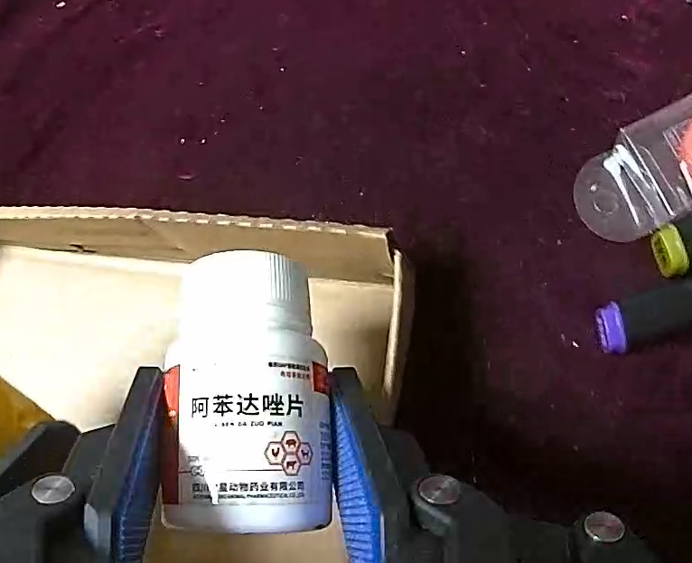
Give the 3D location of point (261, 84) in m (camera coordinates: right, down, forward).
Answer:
(-0.030, -0.073, 0.196)

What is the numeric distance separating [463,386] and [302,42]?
0.134 meters

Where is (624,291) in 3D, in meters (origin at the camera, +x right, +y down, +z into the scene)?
(0.080, 0.004, 0.145)

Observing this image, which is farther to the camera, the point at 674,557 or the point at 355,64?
the point at 355,64

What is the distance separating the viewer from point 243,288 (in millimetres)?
110

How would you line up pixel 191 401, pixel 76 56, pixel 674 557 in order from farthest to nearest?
1. pixel 76 56
2. pixel 674 557
3. pixel 191 401

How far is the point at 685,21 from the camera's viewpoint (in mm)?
153

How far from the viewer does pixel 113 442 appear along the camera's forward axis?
8.7cm

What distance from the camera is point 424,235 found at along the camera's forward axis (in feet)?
0.545

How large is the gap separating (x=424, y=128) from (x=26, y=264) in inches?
6.65

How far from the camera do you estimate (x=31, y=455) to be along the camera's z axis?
109mm

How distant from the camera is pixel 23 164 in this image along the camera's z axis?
225 mm

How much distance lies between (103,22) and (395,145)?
0.166m

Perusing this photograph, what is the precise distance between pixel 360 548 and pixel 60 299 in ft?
0.543

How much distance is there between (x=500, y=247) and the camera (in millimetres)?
159

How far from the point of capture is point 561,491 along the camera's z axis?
0.454ft

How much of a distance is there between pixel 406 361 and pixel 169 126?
12.8 centimetres

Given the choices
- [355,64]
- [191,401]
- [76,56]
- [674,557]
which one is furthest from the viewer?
[76,56]

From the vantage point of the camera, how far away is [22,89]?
23.9 cm

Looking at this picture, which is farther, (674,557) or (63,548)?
(674,557)

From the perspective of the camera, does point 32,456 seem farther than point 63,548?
Yes

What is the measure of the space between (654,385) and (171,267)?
6.28 inches

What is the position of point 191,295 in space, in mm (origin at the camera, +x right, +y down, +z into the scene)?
(-32, 3, 114)
